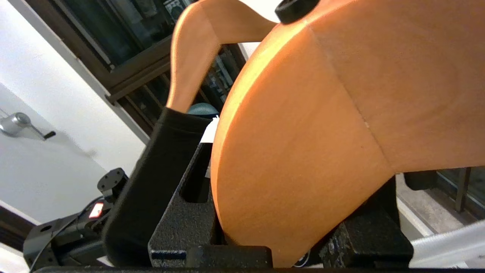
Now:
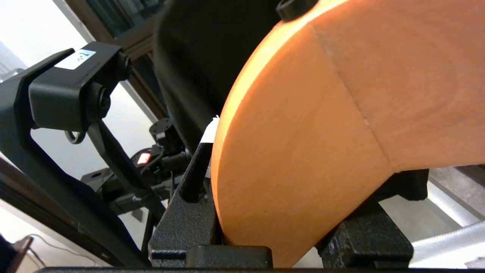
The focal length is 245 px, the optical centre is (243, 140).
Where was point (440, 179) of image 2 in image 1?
[433, 221]
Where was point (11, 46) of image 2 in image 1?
[9, 86]
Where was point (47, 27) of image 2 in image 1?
[43, 66]
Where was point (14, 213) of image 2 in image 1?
[16, 255]
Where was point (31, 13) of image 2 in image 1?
[27, 54]
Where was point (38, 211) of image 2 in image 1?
hidden
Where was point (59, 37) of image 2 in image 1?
[55, 75]
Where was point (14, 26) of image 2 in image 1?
[11, 67]
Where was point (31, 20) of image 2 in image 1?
[27, 61]
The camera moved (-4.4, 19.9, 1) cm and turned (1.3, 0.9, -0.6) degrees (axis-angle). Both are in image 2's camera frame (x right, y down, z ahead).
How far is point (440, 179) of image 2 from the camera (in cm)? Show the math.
Match in image 1: (433, 221)
Lens distortion: small
With the camera's turn undone = (433, 221) rotated by (-1.3, -0.9, 0.6) degrees = (427, 228)
Disparity in y = 228 - 179 = 49 px
Pixels from centre = 228 - 140 = 88 px
Depth = (focal length · move down - pixels from centre · move ahead) / disparity = (245 · 19.9 - 88 · 1) / 49 = (4875.5 - 88) / 49 = 4787.5 / 49 = 97.7 cm
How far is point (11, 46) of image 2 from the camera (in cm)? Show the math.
Match in image 1: (9, 86)
Lens distortion: small
With the camera's turn undone = (9, 86) rotated by (-1.3, -0.9, 0.6) degrees = (3, 89)
Disparity in y = 89 - 46 = 43 px
Pixels from centre = 89 - 140 = -51 px
Depth = (focal length · move down - pixels from centre · move ahead) / disparity = (245 · 19.9 - (-51) · 1) / 43 = (4875.5 - (-51)) / 43 = 4926.5 / 43 = 114.6 cm
